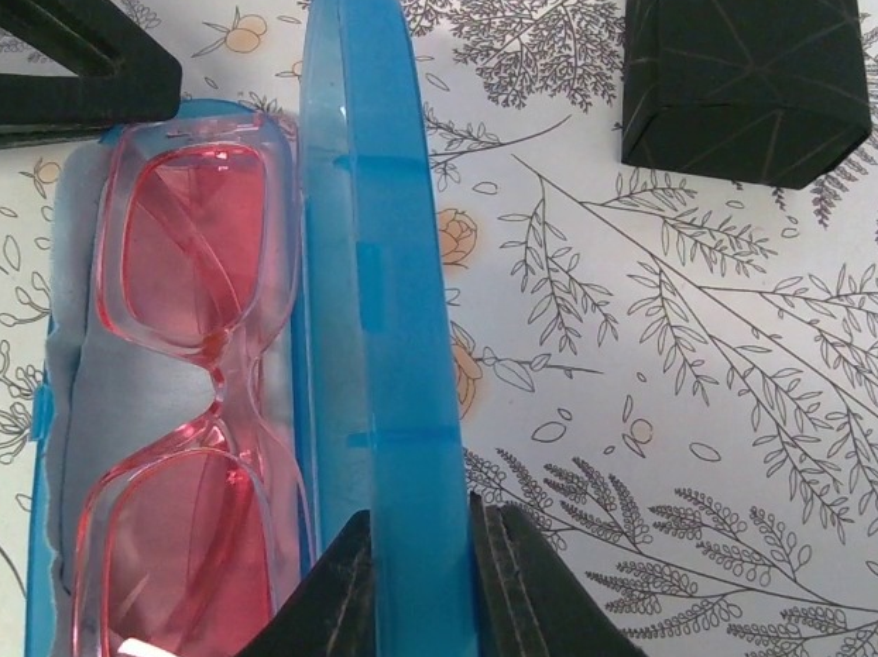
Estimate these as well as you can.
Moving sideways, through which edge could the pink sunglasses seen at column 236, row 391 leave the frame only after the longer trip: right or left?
Right.

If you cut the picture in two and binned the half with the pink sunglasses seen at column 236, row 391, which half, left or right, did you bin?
Left.

